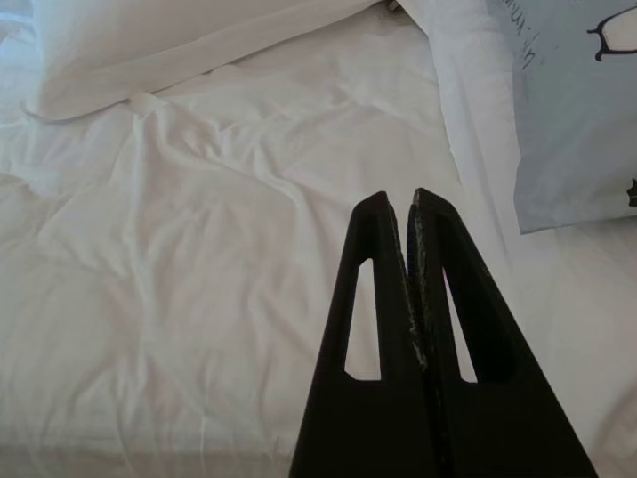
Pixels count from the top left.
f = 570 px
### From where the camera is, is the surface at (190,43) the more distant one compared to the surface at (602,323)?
yep

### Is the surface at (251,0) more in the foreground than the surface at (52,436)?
nope

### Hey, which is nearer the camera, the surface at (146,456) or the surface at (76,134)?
the surface at (146,456)

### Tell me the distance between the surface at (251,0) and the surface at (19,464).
635 millimetres

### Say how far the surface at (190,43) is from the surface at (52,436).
544 millimetres

